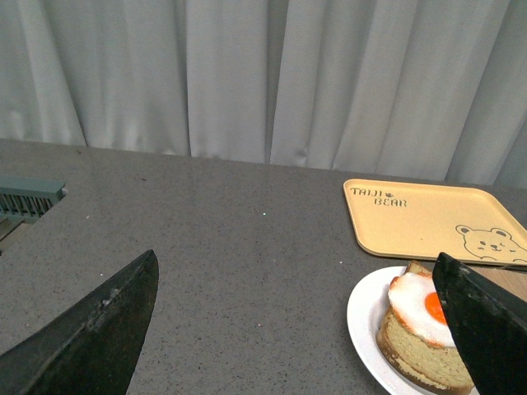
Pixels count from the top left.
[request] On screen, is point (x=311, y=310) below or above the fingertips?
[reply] below
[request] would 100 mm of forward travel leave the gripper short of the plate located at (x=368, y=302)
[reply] yes
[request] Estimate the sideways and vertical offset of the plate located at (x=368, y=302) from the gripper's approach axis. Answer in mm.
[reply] right 119, down 240
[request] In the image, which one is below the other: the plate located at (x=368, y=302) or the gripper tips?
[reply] the plate located at (x=368, y=302)
